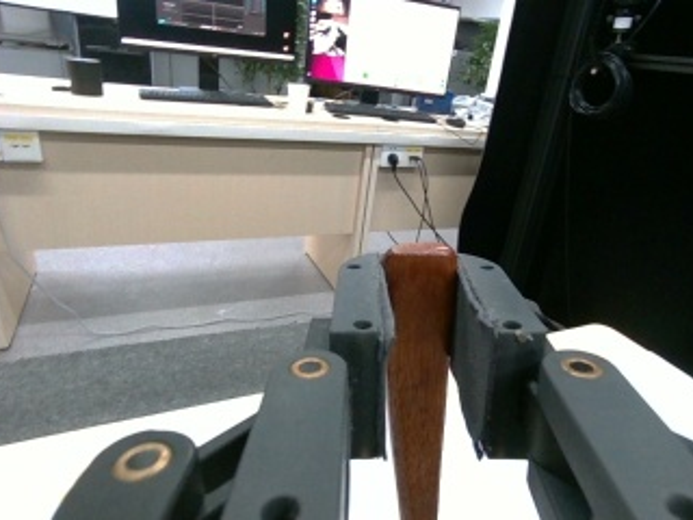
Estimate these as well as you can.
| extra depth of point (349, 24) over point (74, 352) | 0.27 m |
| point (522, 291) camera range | 1.66 m |
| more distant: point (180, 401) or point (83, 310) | point (83, 310) |
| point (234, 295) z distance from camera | 1.98 m |
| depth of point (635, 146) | 1.26 m |
